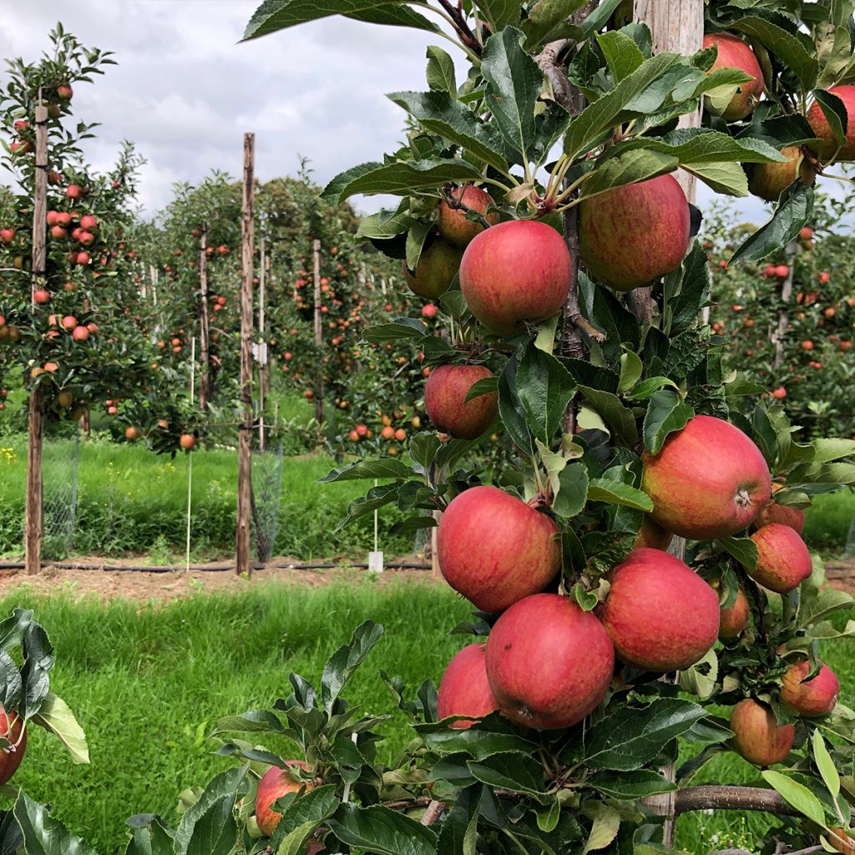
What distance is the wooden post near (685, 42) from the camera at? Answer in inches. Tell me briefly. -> In this image, the depth of the wooden post near (685, 42) is roughly 33.7in.
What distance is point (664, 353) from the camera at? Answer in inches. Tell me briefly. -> In this image, the depth of point (664, 353) is roughly 30.9in.
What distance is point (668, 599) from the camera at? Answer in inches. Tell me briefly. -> In this image, the depth of point (668, 599) is roughly 27.3in.
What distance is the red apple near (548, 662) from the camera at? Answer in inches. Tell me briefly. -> In this image, the depth of the red apple near (548, 662) is roughly 26.6in.
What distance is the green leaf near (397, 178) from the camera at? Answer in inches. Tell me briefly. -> In this image, the depth of the green leaf near (397, 178) is roughly 29.0in.
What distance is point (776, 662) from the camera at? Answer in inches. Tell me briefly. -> In this image, the depth of point (776, 662) is roughly 37.1in.
